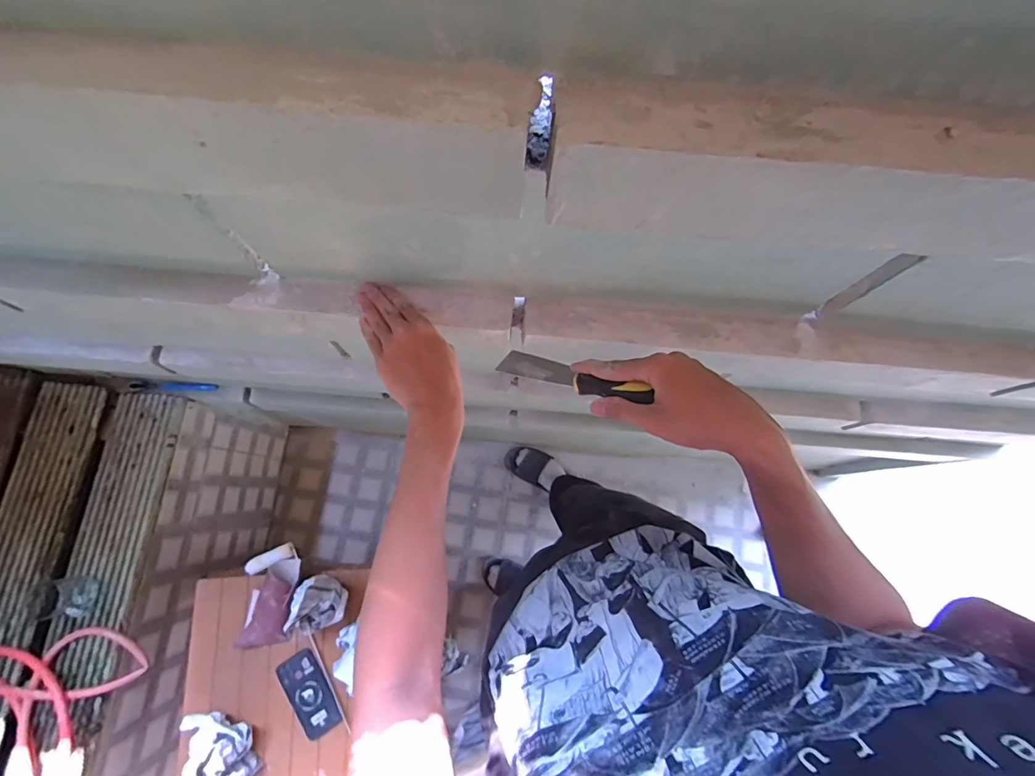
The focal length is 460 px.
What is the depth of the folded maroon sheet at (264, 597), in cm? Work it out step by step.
Edges: (288, 558), (258, 648)
Real size parallel to the image plane ~ 20.8 cm
Size in the image = sqrt((288 - 258)**2 + (648 - 558)**2) = 95 px
Depth = focal length * real size / size in the image = 460 * 20.8 / 95 = 100.7 cm
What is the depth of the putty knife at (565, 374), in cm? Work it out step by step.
Edges: (501, 361), (654, 399)
Real size parallel to the image plane ~ 15.4 cm
Size in the image = sqrt((654 - 501)**2 + (399 - 361)**2) = 158 px
Depth = focal length * real size / size in the image = 460 * 15.4 / 158 = 44.8 cm
